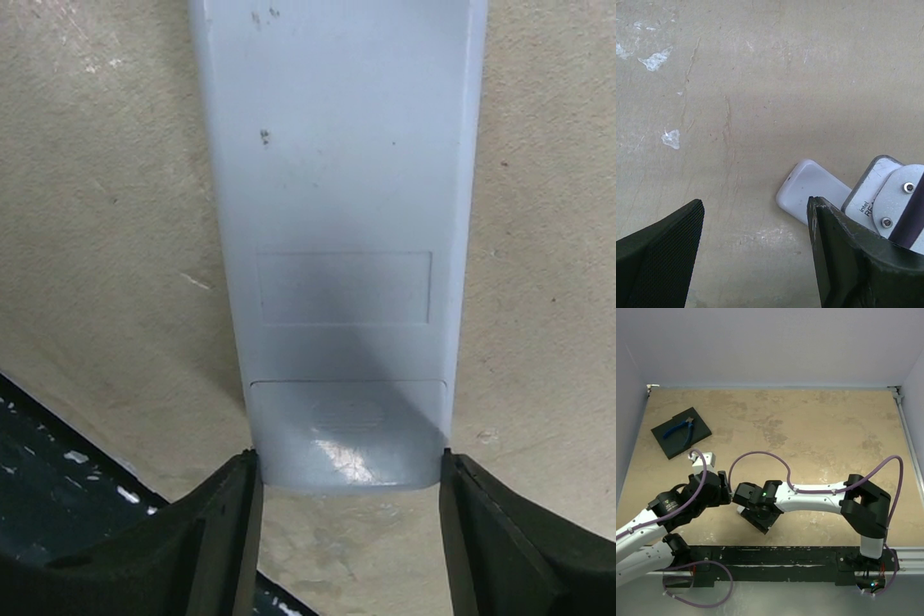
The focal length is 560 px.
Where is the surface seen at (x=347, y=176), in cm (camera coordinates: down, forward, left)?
(-2.6, 10.9, -0.8)

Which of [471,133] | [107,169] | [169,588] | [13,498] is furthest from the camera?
[13,498]

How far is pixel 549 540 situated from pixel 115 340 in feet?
0.397

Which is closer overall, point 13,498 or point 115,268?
point 115,268

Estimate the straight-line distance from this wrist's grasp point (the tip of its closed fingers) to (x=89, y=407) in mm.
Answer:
78

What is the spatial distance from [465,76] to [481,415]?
0.101 m

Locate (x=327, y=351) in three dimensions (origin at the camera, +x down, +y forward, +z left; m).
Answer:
(0.010, 0.129, -0.005)

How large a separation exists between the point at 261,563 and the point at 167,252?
126 mm

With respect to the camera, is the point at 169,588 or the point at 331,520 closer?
the point at 169,588

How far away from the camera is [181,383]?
0.161 meters

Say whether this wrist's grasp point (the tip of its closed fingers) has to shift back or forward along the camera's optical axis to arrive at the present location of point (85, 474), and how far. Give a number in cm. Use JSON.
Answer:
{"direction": "forward", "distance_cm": 3.1}

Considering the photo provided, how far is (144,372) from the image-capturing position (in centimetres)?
16.0

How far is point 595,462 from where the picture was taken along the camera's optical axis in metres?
0.172

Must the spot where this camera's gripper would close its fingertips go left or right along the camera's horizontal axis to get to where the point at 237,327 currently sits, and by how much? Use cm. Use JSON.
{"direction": "left", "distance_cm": 2.8}

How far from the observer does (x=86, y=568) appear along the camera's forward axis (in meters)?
0.056

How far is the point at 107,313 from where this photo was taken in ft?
0.492

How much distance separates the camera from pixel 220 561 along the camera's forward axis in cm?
10.5

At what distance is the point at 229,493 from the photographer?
114 mm

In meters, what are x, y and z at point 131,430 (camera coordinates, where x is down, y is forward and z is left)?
(0.037, 0.172, 0.052)

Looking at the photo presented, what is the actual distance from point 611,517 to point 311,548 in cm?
14.9

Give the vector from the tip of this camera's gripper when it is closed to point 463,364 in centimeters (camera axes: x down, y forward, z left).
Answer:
(-1.2, 0.6, -3.1)

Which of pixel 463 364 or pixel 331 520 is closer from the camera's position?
pixel 463 364

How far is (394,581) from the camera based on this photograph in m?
0.210

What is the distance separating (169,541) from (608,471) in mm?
153

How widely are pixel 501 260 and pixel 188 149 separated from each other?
78 mm

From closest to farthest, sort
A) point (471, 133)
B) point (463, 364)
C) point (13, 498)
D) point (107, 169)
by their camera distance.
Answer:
point (471, 133) < point (107, 169) < point (463, 364) < point (13, 498)

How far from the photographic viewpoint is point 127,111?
122 millimetres
